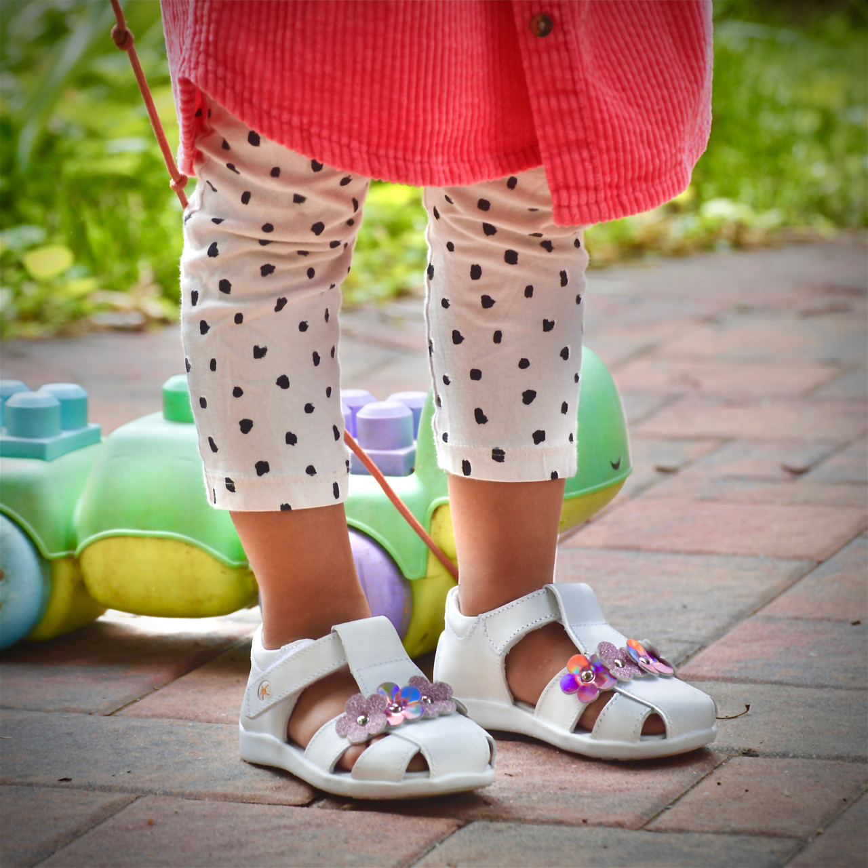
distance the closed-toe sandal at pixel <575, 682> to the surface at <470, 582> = 7.9cm.
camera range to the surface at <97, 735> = 100.0cm.
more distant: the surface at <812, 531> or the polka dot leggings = The surface at <812, 531>.
